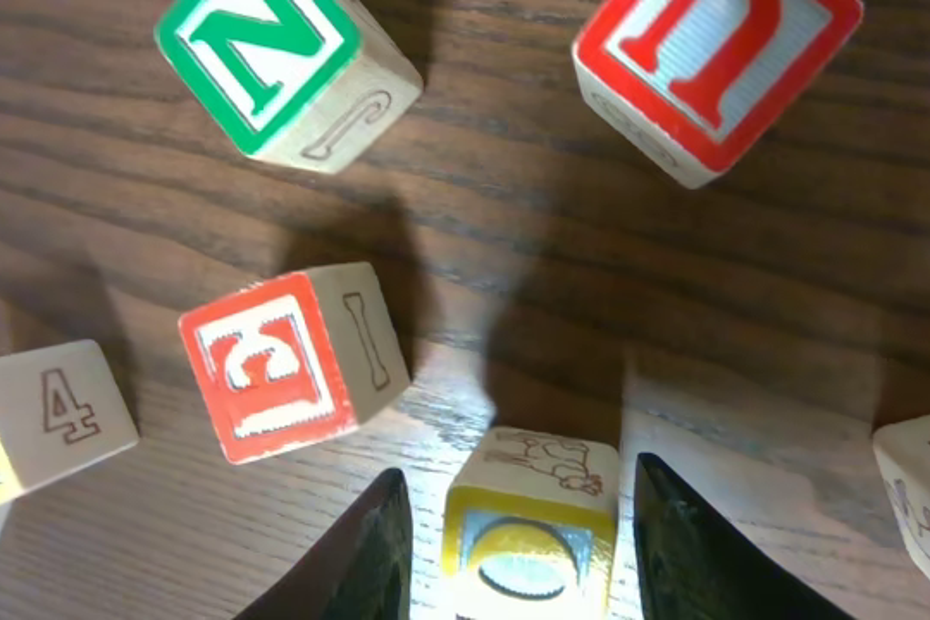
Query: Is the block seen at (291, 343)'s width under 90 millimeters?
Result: Yes
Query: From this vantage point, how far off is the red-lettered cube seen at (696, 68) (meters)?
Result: The estimated depth of the red-lettered cube seen at (696, 68) from the camera is 0.081 meters.
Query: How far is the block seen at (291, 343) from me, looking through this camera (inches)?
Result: The block seen at (291, 343) lies at roughly 3.9 inches from the camera.
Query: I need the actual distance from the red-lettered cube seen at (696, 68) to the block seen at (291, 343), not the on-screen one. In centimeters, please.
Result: The block seen at (291, 343) lies at a distance from the red-lettered cube seen at (696, 68) of about 8.0 centimeters.
